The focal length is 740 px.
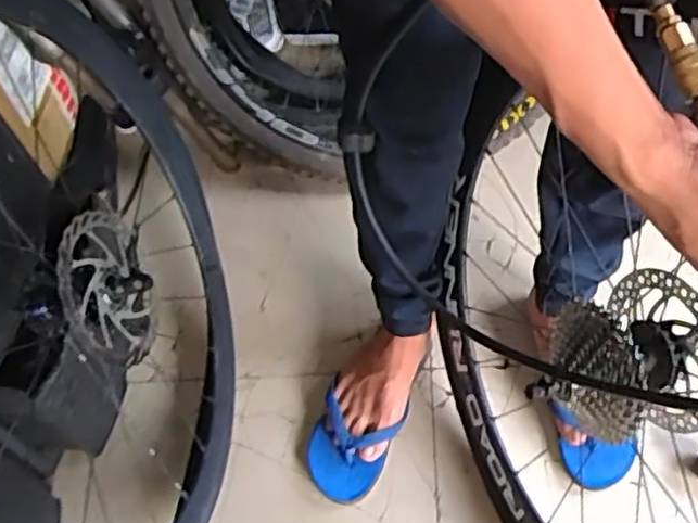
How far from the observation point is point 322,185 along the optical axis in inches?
49.04

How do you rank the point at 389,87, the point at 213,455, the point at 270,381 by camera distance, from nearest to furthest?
the point at 389,87
the point at 213,455
the point at 270,381

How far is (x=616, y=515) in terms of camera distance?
0.88 m

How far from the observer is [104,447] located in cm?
98.8

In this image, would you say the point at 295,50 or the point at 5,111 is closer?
the point at 5,111

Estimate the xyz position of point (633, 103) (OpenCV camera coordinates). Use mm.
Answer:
(160, -88, 403)

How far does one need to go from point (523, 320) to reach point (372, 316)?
221 mm

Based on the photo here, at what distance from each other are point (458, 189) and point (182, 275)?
482 mm

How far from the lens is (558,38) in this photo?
382 millimetres

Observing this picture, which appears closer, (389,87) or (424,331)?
(389,87)

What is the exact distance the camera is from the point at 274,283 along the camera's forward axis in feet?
3.75

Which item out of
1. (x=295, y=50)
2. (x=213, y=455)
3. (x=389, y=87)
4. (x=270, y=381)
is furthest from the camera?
(x=295, y=50)

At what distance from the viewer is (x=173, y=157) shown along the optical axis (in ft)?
3.30

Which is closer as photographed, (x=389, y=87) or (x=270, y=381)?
(x=389, y=87)

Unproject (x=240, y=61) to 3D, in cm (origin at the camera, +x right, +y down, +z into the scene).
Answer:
(-16.7, -31.9, 122.7)

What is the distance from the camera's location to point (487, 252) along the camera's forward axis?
44.74 inches

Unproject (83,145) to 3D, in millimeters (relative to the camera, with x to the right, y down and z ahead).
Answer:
(-396, -173, 1178)

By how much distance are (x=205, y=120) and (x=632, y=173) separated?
0.86 meters

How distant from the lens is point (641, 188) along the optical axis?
409 mm

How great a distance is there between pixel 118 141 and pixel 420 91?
75.8cm

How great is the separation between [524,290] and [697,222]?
697mm

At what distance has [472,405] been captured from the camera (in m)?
0.92

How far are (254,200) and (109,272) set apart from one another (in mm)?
512
